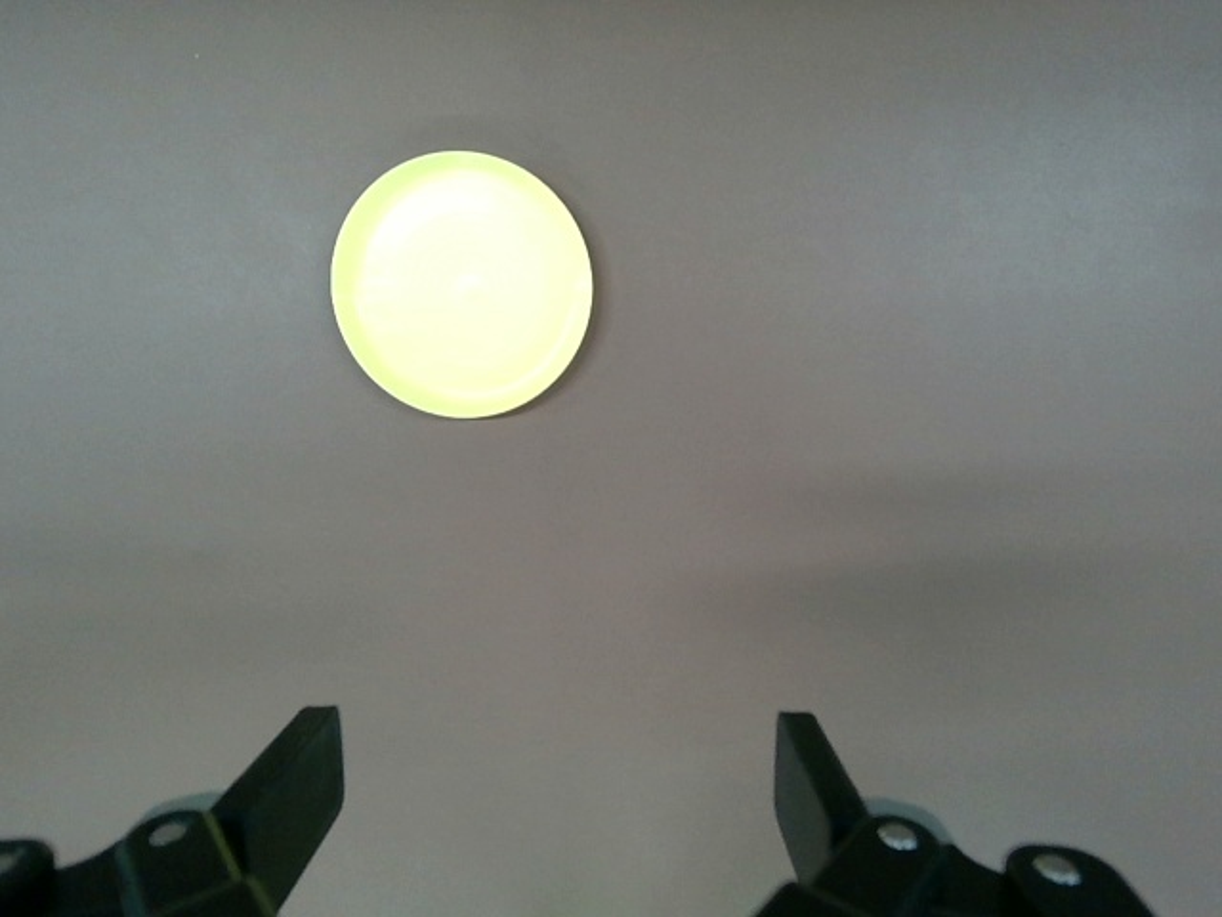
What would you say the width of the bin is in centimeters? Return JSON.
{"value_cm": null}
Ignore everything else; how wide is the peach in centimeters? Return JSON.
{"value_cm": null}
